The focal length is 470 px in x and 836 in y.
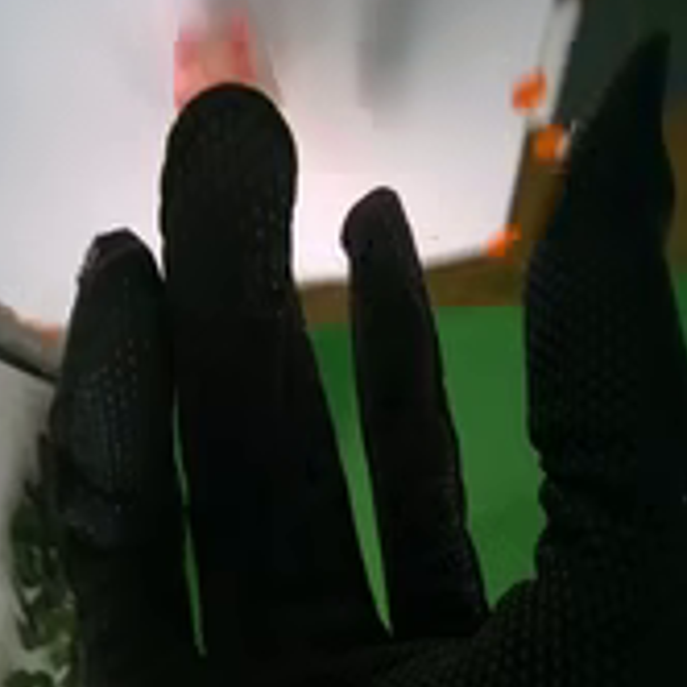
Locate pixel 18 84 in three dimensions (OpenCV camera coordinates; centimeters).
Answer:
(-11.6, -5.2, 16.0)

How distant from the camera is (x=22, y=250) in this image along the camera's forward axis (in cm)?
23.4

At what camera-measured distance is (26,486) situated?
257.6 cm

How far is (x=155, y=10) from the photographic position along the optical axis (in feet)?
0.473

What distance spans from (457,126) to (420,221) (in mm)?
49

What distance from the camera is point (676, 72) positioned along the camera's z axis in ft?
0.588

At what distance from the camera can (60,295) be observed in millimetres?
273

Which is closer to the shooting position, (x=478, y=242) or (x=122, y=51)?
(x=122, y=51)

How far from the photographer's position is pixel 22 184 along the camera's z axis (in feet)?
0.649

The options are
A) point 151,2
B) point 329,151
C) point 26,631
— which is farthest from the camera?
point 26,631

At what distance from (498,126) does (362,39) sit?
0.066m

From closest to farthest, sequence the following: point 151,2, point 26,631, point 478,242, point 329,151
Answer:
point 151,2, point 329,151, point 478,242, point 26,631

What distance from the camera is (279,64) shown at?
0.163 metres

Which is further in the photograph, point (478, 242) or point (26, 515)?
point (26, 515)

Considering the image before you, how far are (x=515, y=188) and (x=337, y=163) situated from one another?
8.4 centimetres

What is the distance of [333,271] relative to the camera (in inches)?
10.67

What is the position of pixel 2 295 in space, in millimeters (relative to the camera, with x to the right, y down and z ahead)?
(-208, -16, 269)

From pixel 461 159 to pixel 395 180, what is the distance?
0.029 m

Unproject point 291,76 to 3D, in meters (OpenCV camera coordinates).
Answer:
(-0.019, -0.053, 0.167)

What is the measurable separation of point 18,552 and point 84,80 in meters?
3.006

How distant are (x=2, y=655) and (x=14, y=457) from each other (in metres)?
0.609

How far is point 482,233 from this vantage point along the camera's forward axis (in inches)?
9.83

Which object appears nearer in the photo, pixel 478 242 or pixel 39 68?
pixel 39 68
